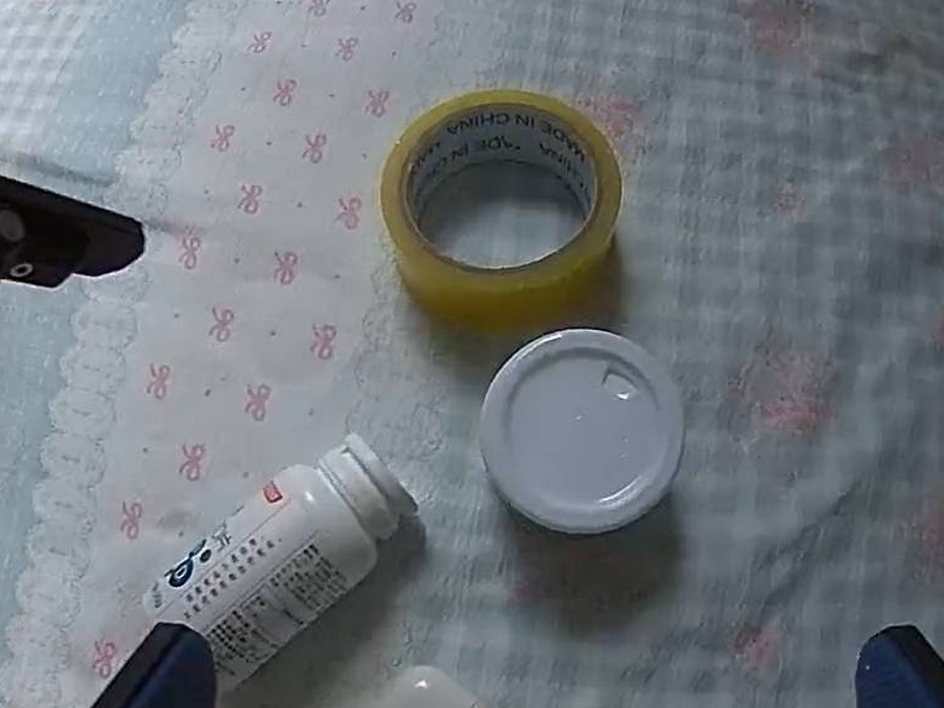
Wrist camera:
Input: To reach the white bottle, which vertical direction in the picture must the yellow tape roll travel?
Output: down
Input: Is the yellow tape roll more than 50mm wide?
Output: yes
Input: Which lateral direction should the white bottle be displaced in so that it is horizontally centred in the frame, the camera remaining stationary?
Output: right
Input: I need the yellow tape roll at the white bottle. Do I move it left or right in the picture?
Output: left
